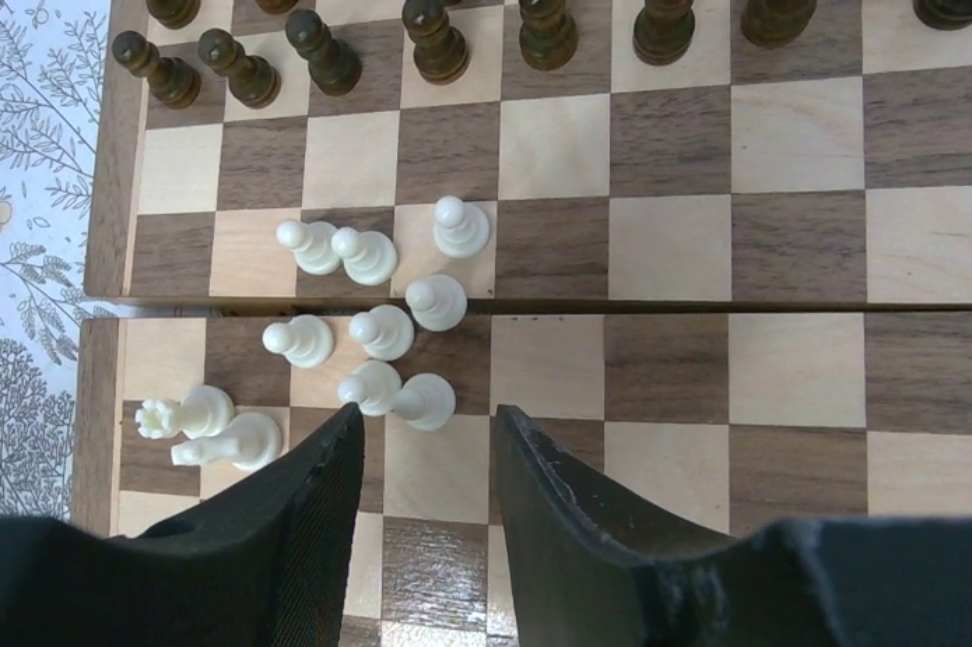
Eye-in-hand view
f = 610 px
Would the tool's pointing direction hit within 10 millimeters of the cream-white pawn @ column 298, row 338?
No.
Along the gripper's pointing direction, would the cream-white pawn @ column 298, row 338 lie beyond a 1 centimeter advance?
Yes.
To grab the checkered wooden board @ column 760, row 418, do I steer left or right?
That's right.
